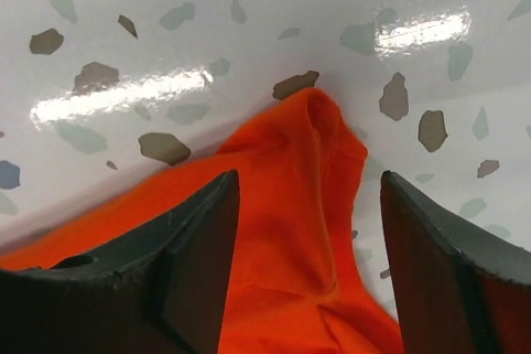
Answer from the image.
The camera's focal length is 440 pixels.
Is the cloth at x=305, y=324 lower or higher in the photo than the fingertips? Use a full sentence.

The cloth at x=305, y=324 is lower in the photo.

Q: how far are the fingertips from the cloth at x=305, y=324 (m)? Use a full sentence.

The straight-line distance between the gripper tips and the cloth is 0.109m.

